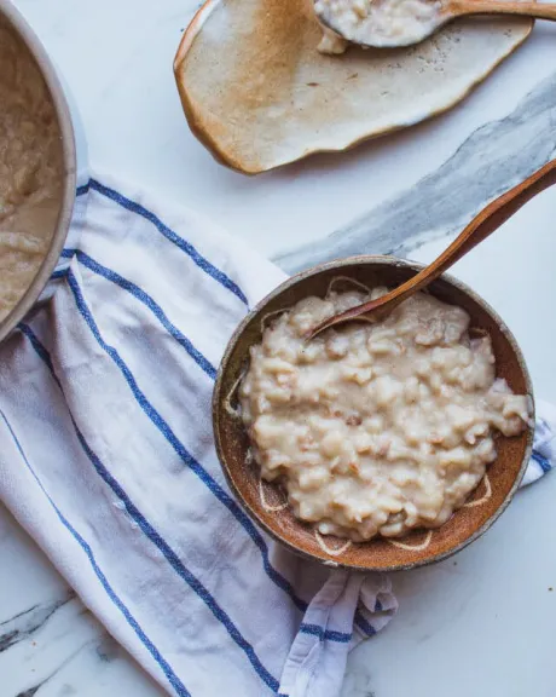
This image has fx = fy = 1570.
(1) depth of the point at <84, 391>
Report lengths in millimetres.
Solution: 792
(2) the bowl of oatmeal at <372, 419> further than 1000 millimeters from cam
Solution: Nope.
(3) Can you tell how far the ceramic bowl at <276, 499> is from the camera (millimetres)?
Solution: 749
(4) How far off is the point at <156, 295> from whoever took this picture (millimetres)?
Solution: 791
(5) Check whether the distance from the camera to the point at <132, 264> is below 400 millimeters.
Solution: Nope.
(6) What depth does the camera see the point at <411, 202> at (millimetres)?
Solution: 797
